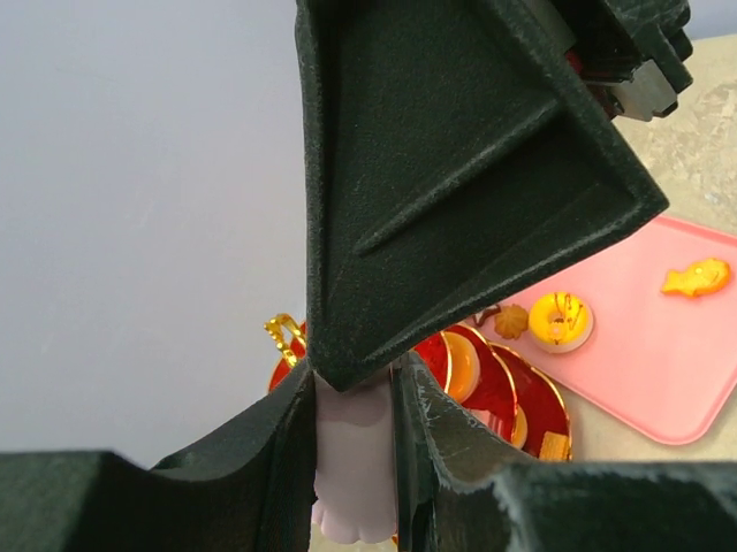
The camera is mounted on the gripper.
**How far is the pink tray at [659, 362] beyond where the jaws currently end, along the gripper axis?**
approx. 186 millimeters

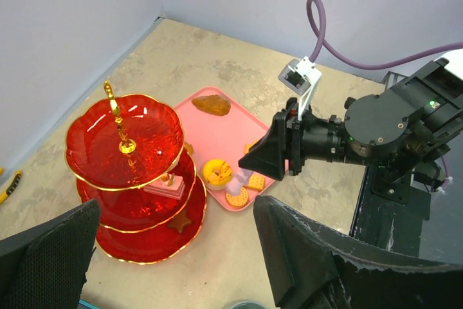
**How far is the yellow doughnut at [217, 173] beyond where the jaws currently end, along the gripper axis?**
approx. 291 millimeters

